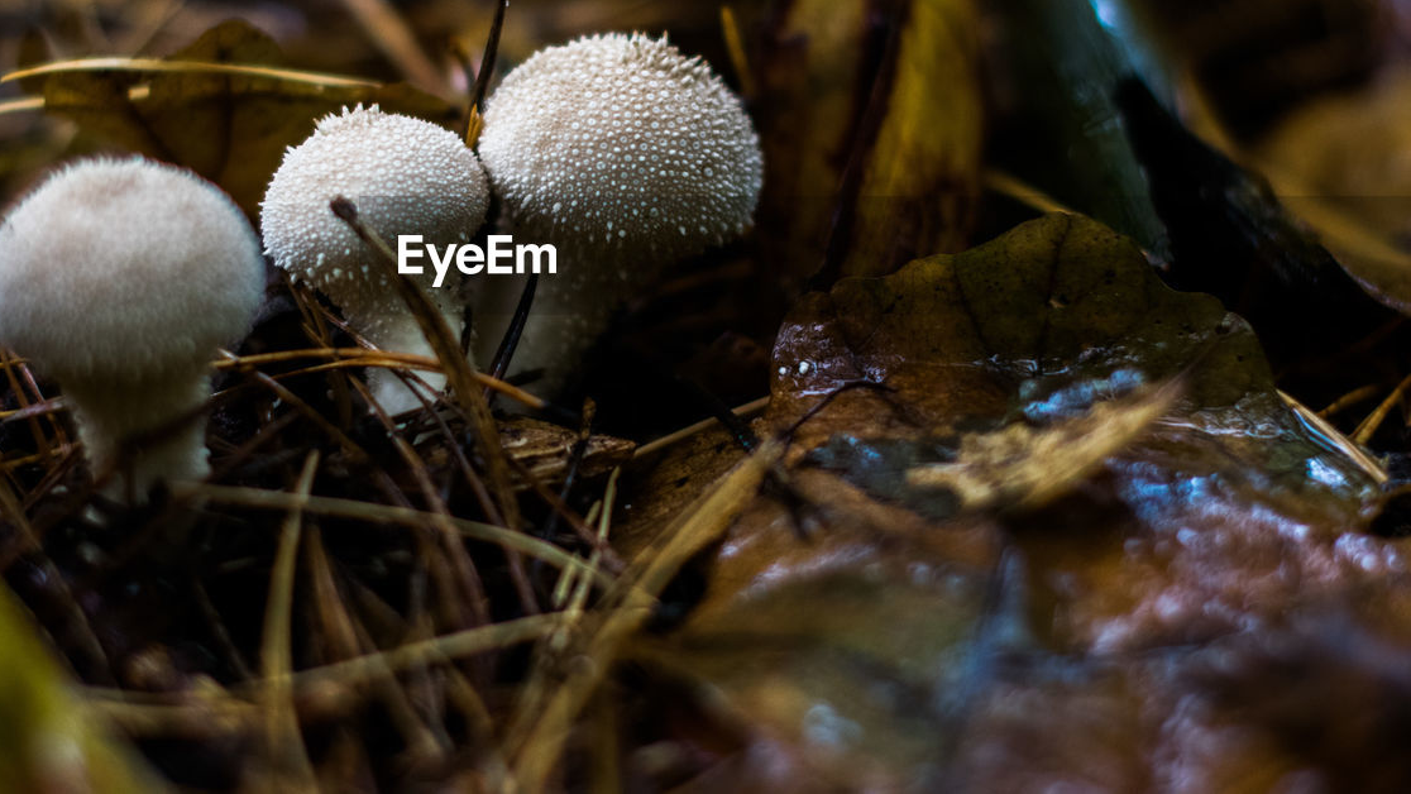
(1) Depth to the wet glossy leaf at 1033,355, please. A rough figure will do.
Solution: 15 cm.
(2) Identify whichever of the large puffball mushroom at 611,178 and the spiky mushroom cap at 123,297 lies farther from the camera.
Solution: The more distant is the large puffball mushroom.
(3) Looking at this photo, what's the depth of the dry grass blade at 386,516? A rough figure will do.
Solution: Depth: 14 cm.
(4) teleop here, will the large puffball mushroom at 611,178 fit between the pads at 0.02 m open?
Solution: No.
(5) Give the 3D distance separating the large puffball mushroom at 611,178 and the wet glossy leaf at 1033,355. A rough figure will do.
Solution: They're about 5 cm apart.
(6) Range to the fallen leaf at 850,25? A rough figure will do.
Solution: Roughly 18 cm from the viewpoint.
